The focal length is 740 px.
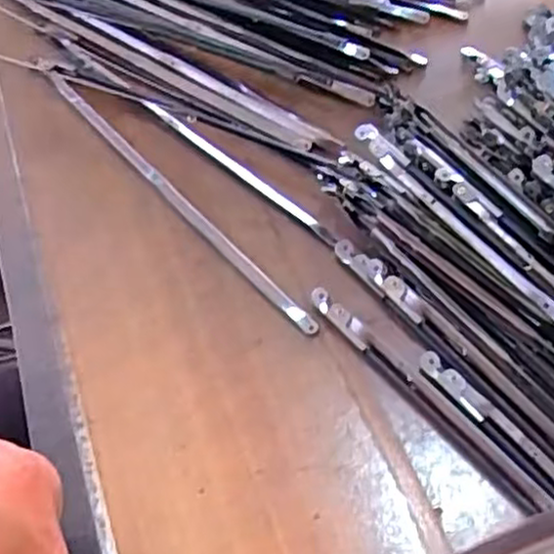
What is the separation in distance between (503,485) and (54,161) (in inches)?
8.50

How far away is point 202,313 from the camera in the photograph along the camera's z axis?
10.39 inches

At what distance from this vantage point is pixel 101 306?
0.273m

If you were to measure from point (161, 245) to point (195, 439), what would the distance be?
0.254ft

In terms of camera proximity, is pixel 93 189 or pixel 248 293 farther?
pixel 93 189

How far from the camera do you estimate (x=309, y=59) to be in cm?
31.5

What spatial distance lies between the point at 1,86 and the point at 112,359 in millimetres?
154

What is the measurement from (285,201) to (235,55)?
0.281 feet

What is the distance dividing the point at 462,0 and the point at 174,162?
0.157m

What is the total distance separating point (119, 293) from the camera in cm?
27.4

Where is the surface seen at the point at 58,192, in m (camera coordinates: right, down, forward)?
(-0.086, -0.034, 0.306)

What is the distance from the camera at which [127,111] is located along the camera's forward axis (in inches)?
12.63

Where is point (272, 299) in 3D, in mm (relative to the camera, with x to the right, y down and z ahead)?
(-1, 8, 262)

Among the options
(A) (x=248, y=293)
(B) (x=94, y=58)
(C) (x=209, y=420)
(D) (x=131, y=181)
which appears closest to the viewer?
(C) (x=209, y=420)

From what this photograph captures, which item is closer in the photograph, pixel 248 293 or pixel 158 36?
pixel 248 293

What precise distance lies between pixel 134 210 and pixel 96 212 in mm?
16

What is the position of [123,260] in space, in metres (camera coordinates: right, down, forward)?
(-0.056, -0.007, 0.282)

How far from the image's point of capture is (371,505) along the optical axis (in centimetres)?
21.9

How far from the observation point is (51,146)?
1.045ft

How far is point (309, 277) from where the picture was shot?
0.871 ft

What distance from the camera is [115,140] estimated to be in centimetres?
31.4

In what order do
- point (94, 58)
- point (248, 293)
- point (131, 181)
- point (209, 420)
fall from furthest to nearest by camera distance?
point (94, 58), point (131, 181), point (248, 293), point (209, 420)
